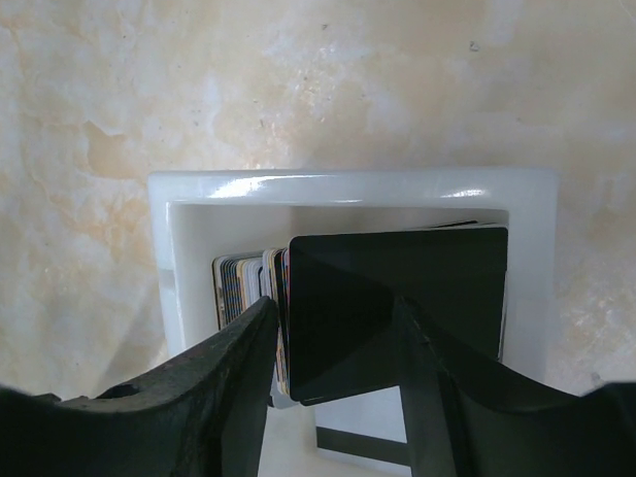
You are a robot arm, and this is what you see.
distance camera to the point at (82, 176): 26.7 centimetres
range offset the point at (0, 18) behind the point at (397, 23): 9.1 centimetres
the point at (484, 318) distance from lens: 14.9 centimetres
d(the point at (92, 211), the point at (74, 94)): 6.6 centimetres
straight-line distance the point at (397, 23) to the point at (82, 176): 19.7 centimetres
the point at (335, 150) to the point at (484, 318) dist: 9.7 centimetres
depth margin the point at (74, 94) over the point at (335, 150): 5.7 centimetres
